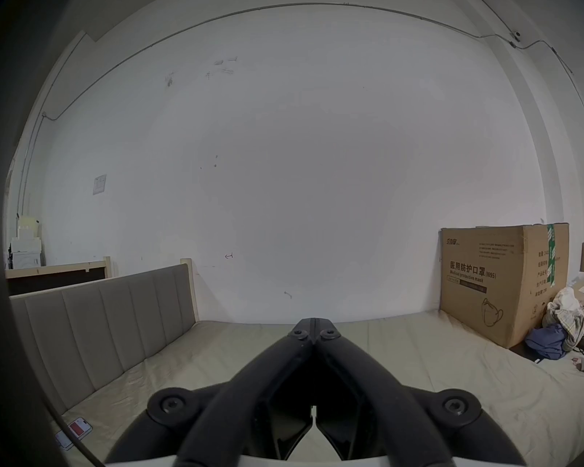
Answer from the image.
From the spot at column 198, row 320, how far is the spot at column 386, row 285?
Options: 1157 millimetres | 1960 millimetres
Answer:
1157 millimetres
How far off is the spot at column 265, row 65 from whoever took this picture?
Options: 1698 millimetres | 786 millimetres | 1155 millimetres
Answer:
1155 millimetres
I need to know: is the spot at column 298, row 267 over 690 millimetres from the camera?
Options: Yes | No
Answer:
Yes
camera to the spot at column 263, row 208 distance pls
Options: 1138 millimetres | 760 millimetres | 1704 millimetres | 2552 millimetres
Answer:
1138 millimetres
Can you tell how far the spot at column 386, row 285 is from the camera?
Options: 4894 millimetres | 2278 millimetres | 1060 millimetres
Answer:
1060 millimetres
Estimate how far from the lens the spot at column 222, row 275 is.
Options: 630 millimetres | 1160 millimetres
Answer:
1160 millimetres
